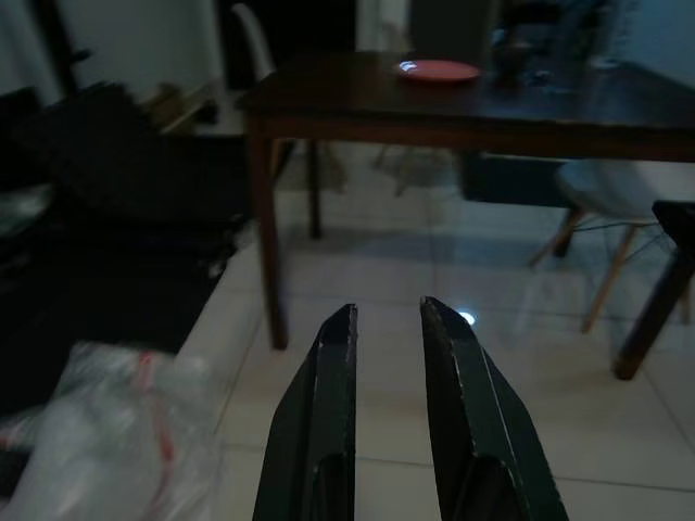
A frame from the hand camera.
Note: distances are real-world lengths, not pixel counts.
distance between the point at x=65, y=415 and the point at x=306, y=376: 78.0 centimetres
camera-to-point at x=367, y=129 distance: 85.8 centimetres
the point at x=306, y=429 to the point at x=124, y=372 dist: 107.3 centimetres
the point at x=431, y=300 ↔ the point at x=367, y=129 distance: 79.7 centimetres
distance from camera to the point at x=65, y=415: 68.9 centimetres
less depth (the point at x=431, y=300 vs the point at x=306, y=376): the point at x=306, y=376
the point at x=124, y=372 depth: 99.1 centimetres
